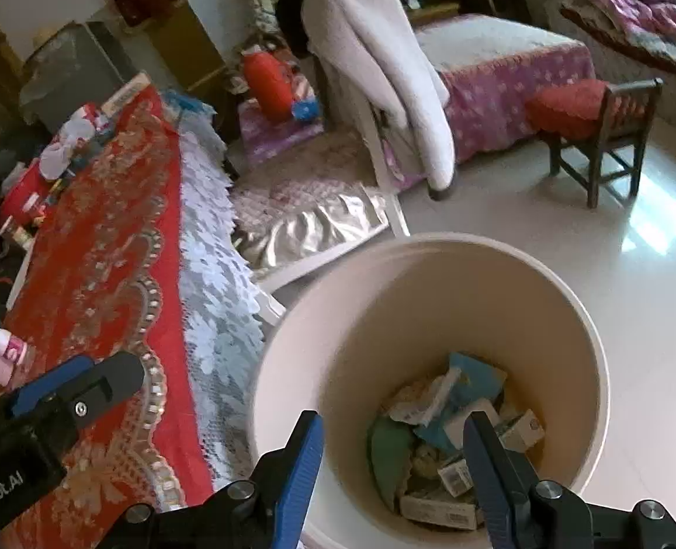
How much distance separates the camera from the spot at <96, 183> in cm?
Roughly 75.2 cm
Measured from the camera, is the spot at <552, 61> farther than the spot at <402, 122>? Write 1 for yes and 0 for no.
1
Please report the distance between the lens and the spot at <447, 32>. Answer in cm.
Roughly 148.0 cm
how far away is the spot at <531, 344> from the spot at <552, 61>
Answer in cm.
Roughly 142.8 cm
Straight-line distance, the spot at <172, 329> to the spot at <447, 32> in cm?
Roughly 186.3 cm
